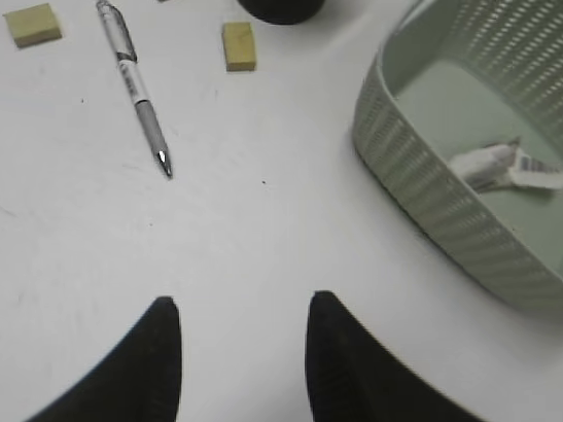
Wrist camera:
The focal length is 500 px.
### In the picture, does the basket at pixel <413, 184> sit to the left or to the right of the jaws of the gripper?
Right

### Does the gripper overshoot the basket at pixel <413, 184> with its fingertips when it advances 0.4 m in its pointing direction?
Yep

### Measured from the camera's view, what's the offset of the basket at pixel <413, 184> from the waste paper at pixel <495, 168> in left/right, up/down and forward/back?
0.067 m left / 0.014 m down / 0.034 m back

